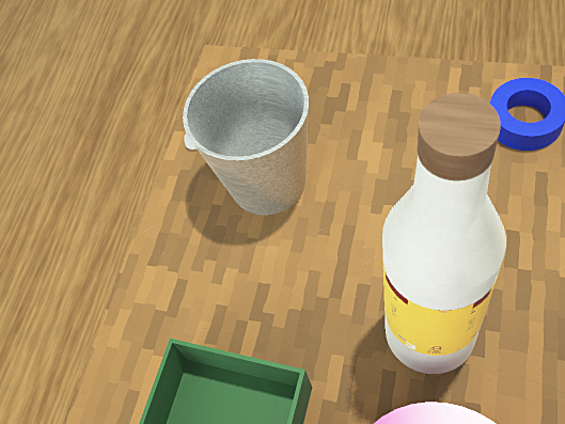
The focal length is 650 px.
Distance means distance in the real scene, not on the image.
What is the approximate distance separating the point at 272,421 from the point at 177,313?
0.107m

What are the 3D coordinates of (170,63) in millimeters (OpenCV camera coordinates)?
(-288, -382, 1655)

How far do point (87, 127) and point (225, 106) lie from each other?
1195 mm

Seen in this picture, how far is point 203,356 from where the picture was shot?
0.432m

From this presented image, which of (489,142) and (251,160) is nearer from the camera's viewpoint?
(489,142)

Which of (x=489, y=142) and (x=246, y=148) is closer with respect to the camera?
(x=489, y=142)

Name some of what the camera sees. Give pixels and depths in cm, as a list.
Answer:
- bottle (443, 238): 28.9 cm
- cup (252, 125): 50.9 cm

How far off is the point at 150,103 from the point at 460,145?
1.434 meters

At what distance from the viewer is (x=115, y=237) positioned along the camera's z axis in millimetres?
1416

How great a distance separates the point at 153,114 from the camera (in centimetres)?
157.7

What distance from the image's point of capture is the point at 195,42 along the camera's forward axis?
1.679 meters

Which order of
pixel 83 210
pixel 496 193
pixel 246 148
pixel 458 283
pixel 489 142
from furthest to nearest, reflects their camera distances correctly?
pixel 83 210
pixel 246 148
pixel 496 193
pixel 458 283
pixel 489 142

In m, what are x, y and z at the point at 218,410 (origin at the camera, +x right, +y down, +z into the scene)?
(-0.043, 0.133, 0.435)

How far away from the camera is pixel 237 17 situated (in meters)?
1.702

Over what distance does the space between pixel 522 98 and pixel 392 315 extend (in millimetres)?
239

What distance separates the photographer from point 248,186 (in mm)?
458

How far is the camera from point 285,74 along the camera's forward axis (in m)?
0.455

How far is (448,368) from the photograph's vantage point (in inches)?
16.64
